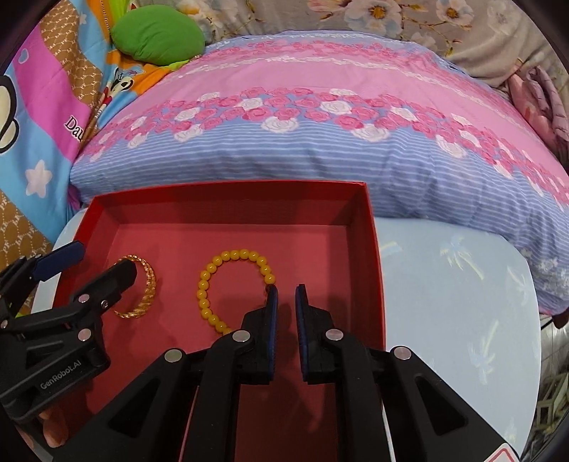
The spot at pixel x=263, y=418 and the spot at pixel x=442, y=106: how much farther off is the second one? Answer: 13.4 cm.
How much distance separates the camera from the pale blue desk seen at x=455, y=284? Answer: 13.6 cm.
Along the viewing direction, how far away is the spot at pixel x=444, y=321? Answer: 12.3 cm.
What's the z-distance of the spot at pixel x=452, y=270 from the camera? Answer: 14.2 cm.
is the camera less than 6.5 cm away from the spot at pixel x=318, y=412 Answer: No.
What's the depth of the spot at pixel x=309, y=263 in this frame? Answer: 15.7 cm.
